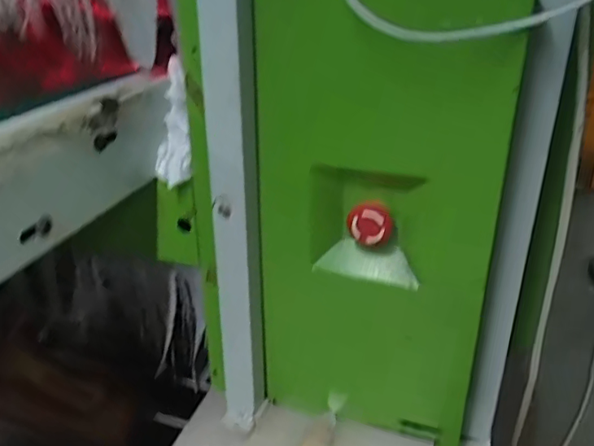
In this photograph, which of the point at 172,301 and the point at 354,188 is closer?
the point at 354,188

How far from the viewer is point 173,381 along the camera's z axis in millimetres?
660

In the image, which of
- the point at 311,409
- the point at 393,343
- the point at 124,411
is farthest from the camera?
the point at 124,411

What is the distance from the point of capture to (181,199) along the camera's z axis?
0.521 meters

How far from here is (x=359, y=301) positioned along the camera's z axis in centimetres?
51.9

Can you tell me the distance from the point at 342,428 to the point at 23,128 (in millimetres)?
377

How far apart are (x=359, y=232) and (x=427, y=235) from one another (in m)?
0.072

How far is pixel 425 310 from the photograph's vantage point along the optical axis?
502mm

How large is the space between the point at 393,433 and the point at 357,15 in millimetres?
385

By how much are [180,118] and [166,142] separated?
28 millimetres

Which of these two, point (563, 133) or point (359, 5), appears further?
point (563, 133)

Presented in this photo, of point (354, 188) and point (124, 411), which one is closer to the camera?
point (354, 188)

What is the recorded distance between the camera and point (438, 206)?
492mm

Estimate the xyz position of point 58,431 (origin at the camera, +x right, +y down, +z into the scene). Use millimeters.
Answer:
(-252, 221, 610)

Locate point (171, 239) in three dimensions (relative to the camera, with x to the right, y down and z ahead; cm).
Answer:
(-11.9, 1.6, 54.7)

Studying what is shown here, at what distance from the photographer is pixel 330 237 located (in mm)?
526

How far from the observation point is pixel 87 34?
520 mm

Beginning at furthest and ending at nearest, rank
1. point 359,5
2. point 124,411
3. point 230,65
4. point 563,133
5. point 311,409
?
1. point 124,411
2. point 311,409
3. point 563,133
4. point 230,65
5. point 359,5

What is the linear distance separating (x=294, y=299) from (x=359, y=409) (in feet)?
0.433

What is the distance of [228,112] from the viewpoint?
438 millimetres

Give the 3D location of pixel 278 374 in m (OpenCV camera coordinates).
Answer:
(-0.019, 0.154, 0.584)

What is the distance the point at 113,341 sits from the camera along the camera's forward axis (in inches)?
25.78

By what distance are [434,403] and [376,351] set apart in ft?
0.238
